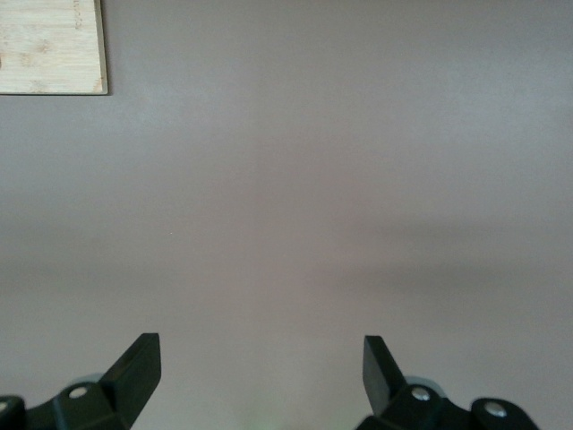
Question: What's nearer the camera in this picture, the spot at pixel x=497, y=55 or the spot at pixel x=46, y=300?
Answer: the spot at pixel x=497, y=55

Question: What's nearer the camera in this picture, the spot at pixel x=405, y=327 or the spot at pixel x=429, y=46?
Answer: the spot at pixel x=429, y=46

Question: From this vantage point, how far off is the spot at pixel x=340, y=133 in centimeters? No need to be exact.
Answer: 55 centimetres

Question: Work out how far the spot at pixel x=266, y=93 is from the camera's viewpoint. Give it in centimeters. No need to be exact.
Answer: 54 centimetres

